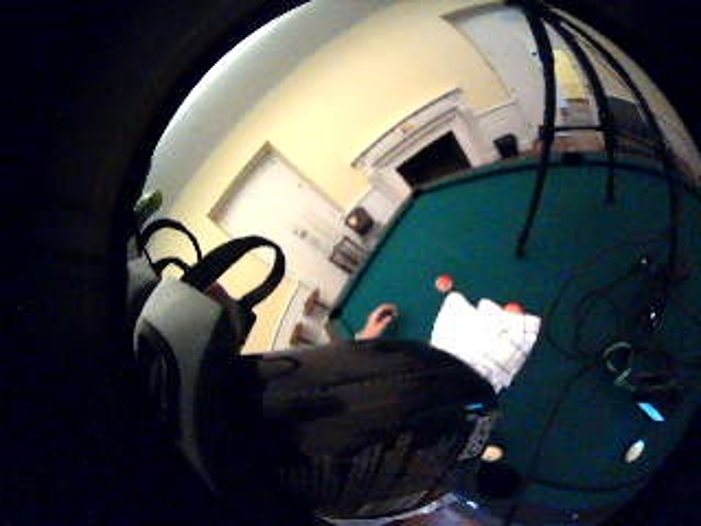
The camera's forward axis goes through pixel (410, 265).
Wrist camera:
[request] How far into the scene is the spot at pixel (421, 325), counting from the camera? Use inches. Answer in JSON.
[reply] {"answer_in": 24.9}
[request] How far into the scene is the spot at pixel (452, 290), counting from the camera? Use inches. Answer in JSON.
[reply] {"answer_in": 25.0}
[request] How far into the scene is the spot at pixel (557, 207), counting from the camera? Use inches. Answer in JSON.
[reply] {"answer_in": 18.8}
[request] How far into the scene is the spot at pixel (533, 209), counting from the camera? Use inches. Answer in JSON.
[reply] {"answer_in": 14.8}
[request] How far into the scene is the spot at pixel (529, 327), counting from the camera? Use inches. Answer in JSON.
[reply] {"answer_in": 13.7}
